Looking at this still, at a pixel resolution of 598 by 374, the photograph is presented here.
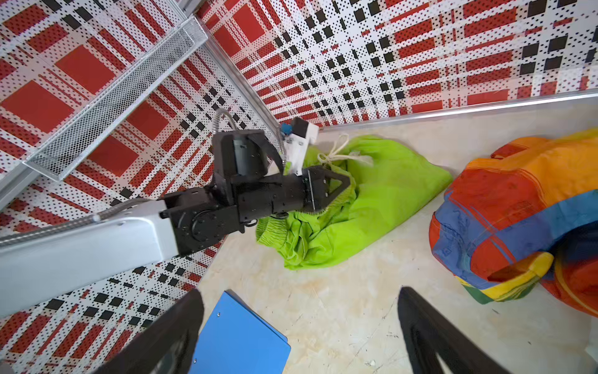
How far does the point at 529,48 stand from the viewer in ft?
1.19

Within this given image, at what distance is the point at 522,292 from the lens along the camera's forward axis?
0.23 metres

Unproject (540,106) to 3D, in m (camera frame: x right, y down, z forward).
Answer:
(0.424, -0.127, 0.372)

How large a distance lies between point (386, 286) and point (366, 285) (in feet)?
0.11

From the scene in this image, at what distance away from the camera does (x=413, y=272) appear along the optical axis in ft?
1.09

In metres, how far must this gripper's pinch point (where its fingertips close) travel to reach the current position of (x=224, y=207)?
0.20

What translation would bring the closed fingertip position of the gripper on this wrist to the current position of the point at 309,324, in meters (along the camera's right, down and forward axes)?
(0.014, 0.186, 0.278)

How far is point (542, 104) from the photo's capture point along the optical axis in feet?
1.23

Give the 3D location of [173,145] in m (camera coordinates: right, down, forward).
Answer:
(-0.372, -0.100, 0.606)

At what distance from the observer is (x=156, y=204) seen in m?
0.25

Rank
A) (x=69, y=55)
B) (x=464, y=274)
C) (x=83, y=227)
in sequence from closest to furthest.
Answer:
(x=83, y=227) < (x=464, y=274) < (x=69, y=55)

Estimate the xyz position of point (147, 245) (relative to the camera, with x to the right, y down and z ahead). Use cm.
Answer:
(-17.1, 6.5, 23.0)

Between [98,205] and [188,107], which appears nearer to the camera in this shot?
[98,205]

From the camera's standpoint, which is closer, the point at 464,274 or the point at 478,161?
the point at 464,274

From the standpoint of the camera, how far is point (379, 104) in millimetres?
590

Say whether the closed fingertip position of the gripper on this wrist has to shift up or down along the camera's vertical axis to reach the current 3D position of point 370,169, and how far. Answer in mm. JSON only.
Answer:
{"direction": "up", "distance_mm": 78}

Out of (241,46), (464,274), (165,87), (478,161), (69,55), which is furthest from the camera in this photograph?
(241,46)

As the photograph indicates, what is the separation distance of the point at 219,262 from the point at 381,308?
0.46m

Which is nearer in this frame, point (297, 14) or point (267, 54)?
point (297, 14)

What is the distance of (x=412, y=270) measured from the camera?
1.095 feet

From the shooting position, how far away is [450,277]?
0.30m

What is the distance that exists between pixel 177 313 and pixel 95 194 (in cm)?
59.9

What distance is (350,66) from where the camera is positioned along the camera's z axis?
53.3 centimetres

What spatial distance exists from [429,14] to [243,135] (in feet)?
1.32

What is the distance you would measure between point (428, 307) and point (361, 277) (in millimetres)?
319

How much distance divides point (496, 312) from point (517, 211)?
150mm

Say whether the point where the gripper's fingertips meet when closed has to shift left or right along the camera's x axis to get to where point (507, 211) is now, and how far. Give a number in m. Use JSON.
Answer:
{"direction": "right", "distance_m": 0.189}
